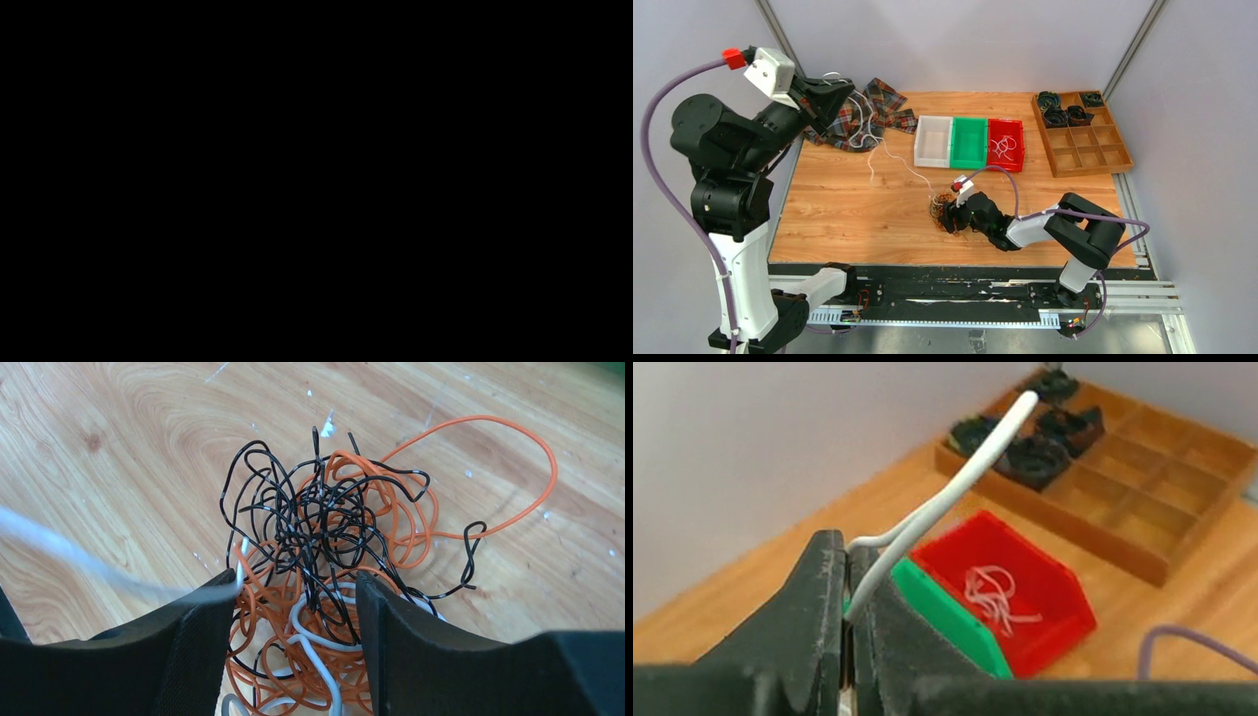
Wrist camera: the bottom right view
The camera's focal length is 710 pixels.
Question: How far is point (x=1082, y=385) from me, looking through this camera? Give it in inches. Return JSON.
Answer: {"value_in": 42.7}

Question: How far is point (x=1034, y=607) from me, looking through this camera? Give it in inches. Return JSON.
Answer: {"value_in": 33.3}

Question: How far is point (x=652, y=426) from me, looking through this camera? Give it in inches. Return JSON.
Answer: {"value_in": 28.3}

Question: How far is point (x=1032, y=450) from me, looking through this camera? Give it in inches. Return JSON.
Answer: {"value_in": 38.0}

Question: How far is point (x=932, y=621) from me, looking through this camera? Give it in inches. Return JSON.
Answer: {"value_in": 31.3}

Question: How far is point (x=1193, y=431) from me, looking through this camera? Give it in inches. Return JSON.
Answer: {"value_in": 39.9}

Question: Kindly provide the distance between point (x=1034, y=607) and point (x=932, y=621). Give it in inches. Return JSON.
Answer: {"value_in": 5.0}

